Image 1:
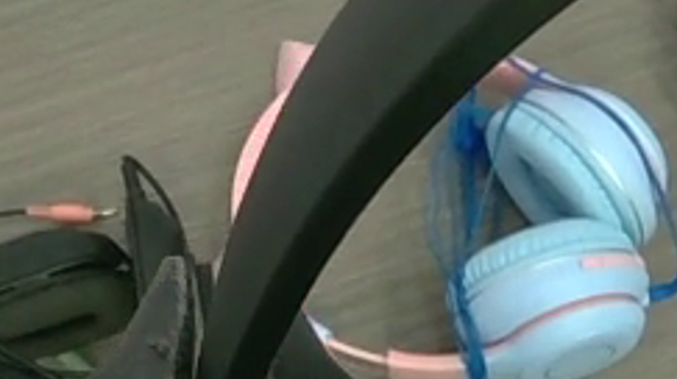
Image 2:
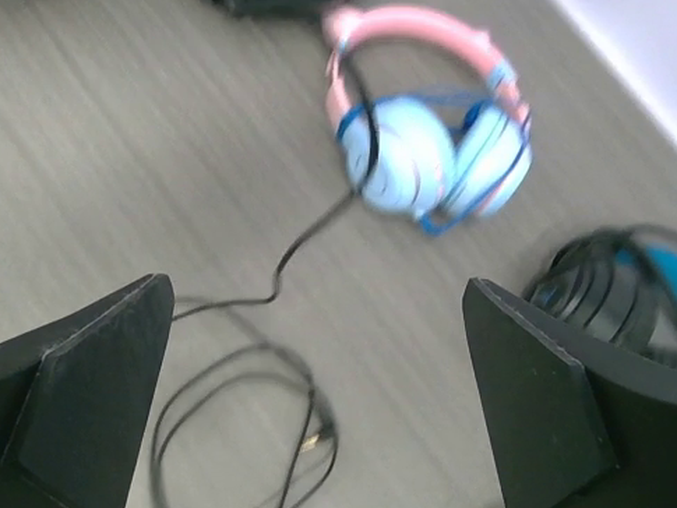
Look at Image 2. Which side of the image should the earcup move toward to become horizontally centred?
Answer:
Left
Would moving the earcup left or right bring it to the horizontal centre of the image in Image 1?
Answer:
Left
